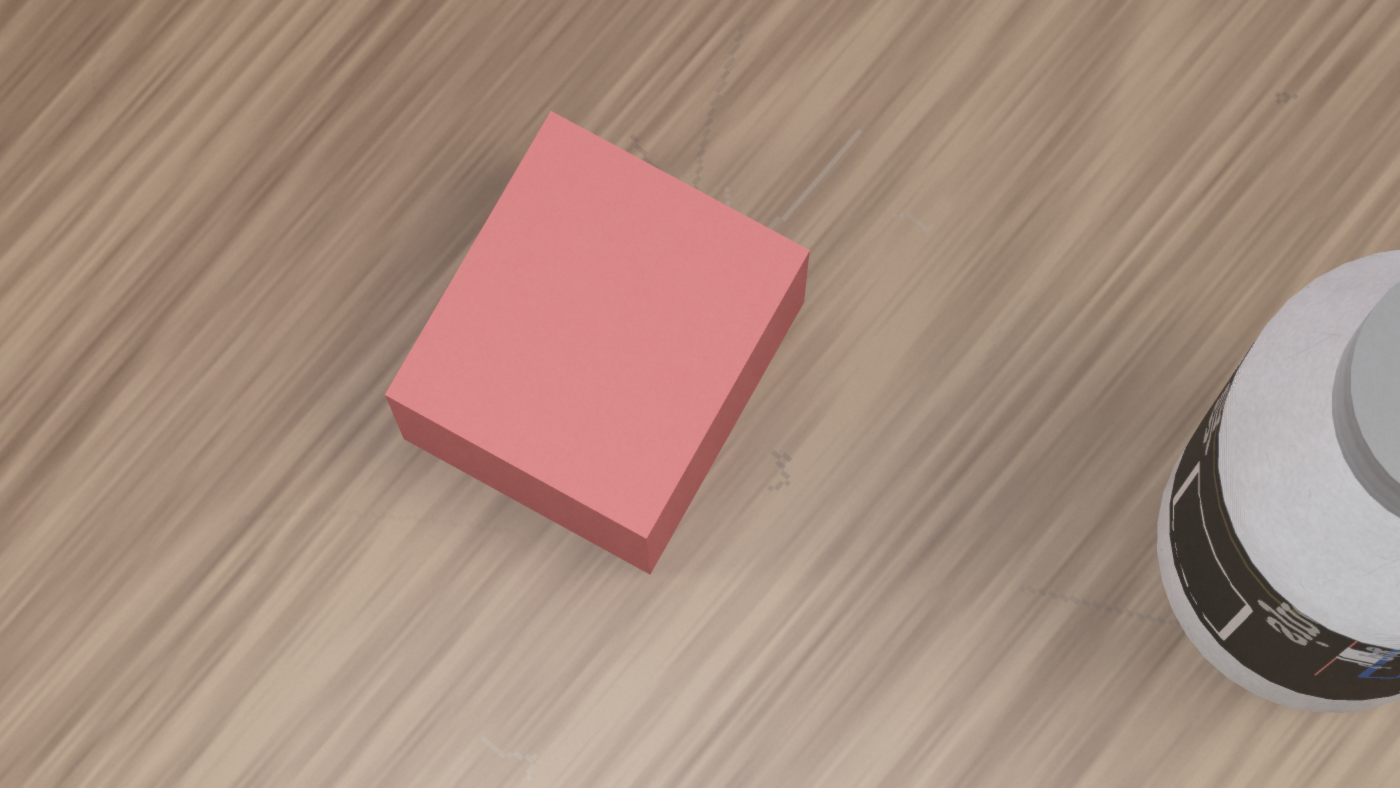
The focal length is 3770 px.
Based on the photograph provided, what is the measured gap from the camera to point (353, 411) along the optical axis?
0.531 metres

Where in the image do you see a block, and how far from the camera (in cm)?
(599, 342), 50.1 cm

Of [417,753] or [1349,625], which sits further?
[417,753]

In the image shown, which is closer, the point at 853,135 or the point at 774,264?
the point at 774,264

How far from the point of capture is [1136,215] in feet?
1.760

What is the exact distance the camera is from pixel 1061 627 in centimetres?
52.5

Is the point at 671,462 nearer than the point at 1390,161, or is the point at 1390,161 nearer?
the point at 671,462

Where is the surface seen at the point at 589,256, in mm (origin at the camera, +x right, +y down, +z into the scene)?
(-15, -18, 503)

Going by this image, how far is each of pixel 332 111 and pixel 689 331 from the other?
0.072m

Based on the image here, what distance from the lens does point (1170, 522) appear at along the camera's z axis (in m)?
0.511

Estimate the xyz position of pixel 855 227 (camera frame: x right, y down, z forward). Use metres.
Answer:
(0.022, -0.024, 0.536)

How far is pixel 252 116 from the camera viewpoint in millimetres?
540

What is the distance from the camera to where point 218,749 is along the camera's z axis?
522 mm

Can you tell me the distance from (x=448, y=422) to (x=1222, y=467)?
0.344 feet

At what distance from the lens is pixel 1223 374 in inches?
20.94

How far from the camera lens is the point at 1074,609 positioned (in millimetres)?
525

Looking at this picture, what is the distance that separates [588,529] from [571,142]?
53 millimetres
